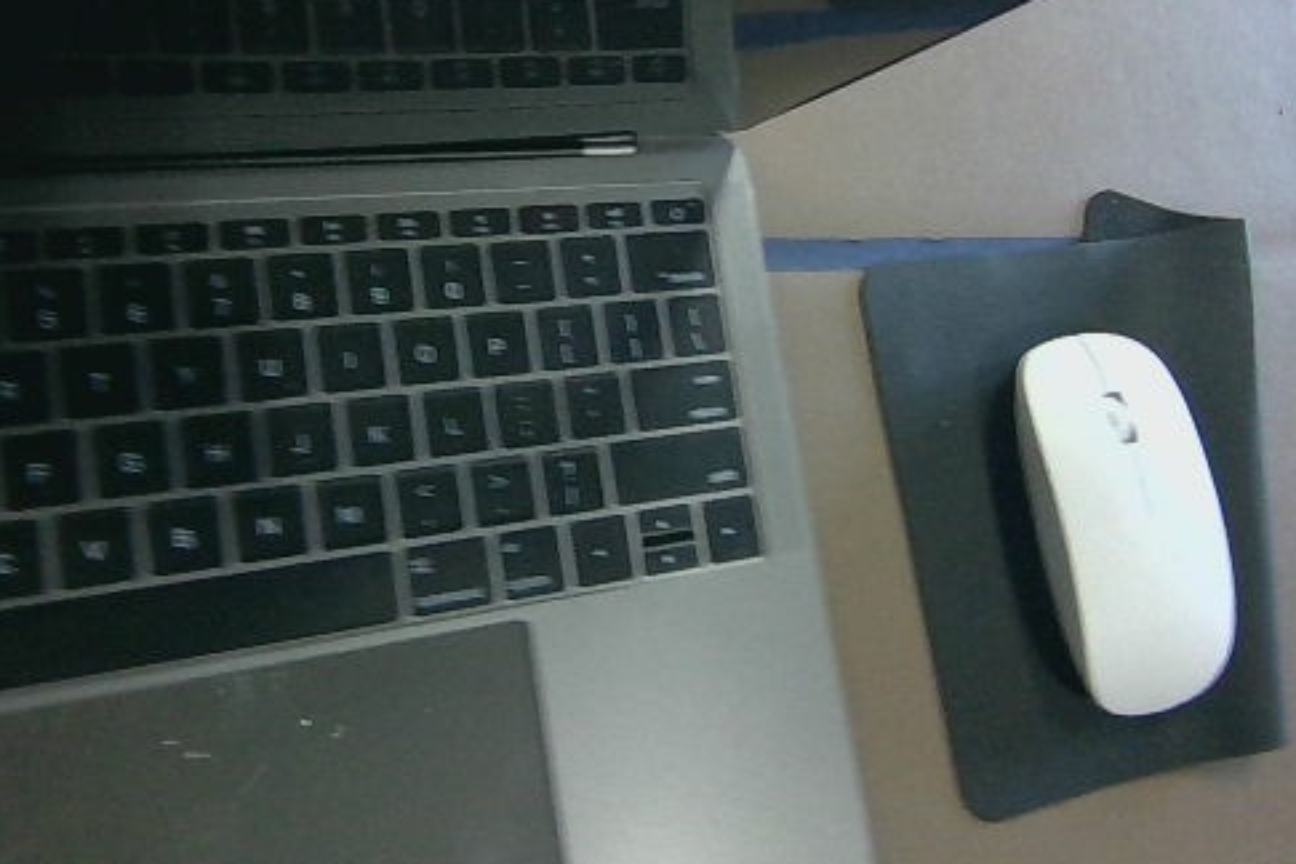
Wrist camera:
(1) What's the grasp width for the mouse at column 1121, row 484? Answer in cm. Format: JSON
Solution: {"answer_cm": 5.6}
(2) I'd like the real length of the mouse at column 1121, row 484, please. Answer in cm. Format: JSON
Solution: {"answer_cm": 11.2}
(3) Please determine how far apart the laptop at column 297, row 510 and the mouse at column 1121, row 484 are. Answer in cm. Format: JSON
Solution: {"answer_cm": 23.1}
